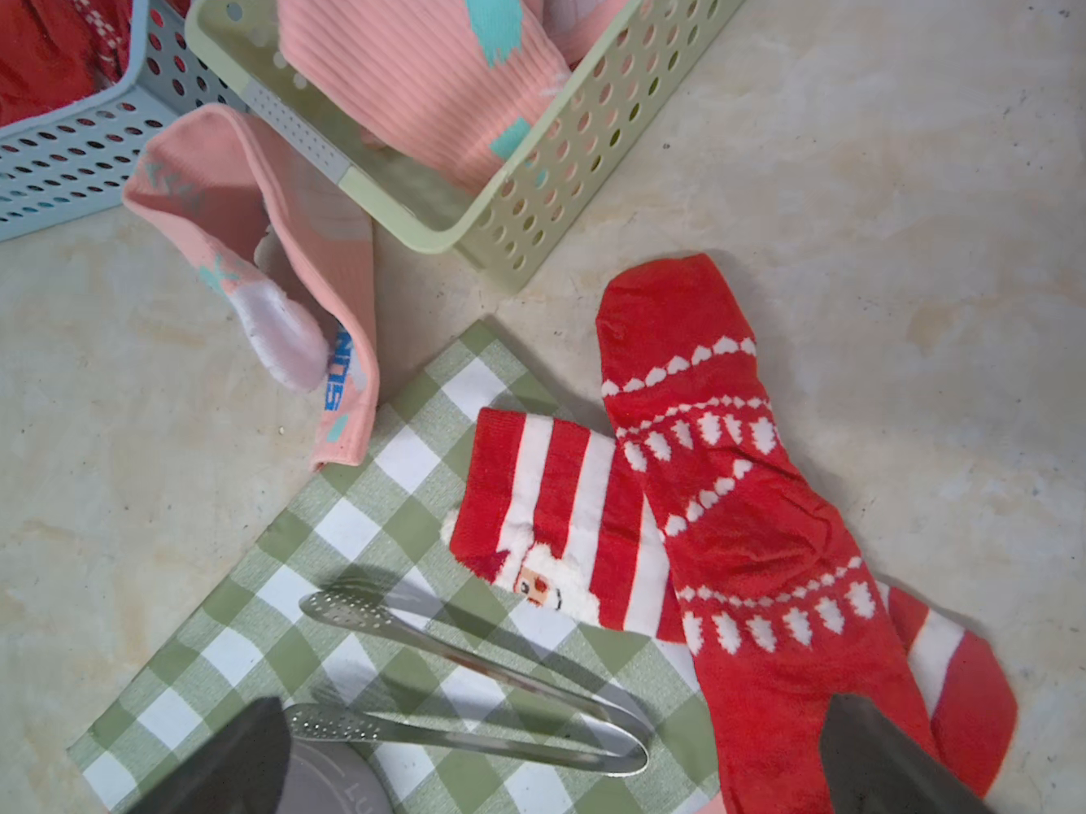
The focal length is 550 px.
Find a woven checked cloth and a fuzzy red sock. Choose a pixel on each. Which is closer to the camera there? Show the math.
Woven checked cloth: at (355, 529), depth ≈ 27.8 cm
Fuzzy red sock: at (789, 627), depth ≈ 20.9 cm
Comparison: 20.9 < 27.8
Answer: fuzzy red sock
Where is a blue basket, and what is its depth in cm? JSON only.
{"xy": [41, 173], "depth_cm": 35.0}
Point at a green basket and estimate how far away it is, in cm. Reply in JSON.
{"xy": [507, 228], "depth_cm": 23.8}
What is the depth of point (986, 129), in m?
0.24
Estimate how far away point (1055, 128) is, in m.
0.24
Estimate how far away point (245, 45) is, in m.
0.29
